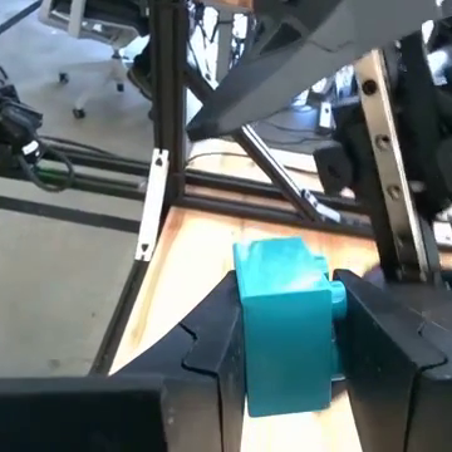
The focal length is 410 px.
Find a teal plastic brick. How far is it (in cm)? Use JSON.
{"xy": [286, 323], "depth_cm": 8.4}
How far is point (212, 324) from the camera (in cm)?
7.4
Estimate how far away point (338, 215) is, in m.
0.647
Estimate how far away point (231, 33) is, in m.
1.525
